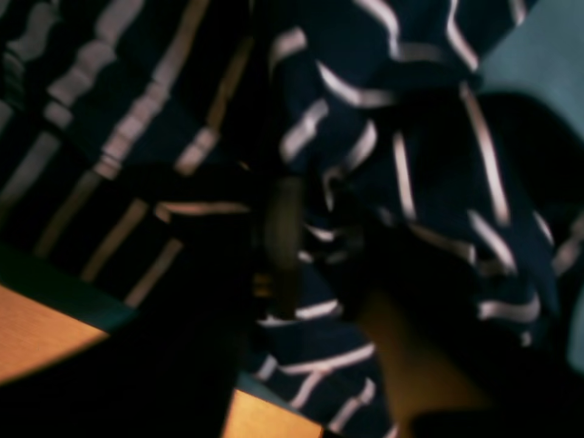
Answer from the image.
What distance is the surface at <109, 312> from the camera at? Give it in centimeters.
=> ~19 centimeters
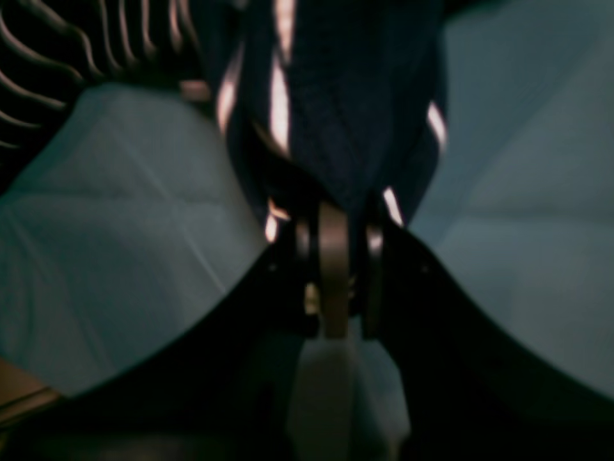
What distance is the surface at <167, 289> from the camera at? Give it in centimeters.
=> ~23 centimeters
